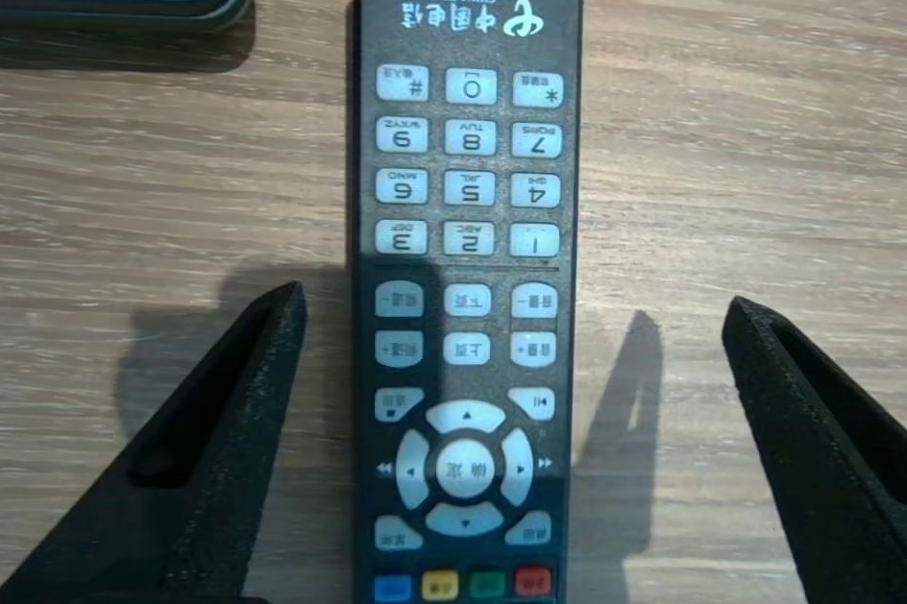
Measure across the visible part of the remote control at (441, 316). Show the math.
Actual size ≈ 4.8 cm
Edges: (351, 315), (573, 319)
Apparent size = √((573 - 351)² + (319 - 315)²) = 222 px
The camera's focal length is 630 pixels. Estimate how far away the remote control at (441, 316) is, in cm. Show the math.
Distance = focal length × actual size / apparent size = 630 × 4.8 / 222 = 13.6 cm
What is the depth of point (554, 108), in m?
0.135
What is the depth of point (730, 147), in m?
0.176
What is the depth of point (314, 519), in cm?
15.4
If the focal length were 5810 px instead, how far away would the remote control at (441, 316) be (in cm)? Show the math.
Distance = focal length × actual size / apparent size = 5810 × 4.8 / 222 = 125.6 cm
